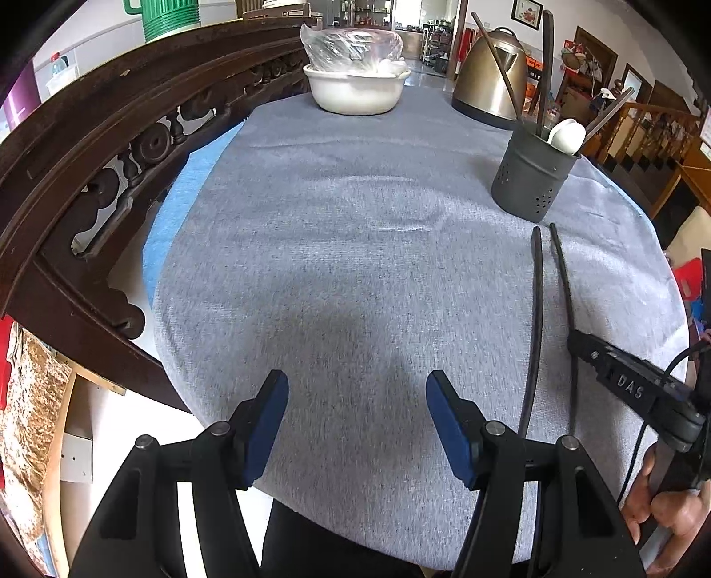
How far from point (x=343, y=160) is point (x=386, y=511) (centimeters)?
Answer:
33.3
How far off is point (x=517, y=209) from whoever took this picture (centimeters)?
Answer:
24.7
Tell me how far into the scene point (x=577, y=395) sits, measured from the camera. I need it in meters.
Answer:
0.158
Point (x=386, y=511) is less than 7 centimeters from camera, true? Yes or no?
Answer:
no
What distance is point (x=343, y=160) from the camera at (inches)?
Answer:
11.4
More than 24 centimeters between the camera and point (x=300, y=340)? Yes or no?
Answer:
no
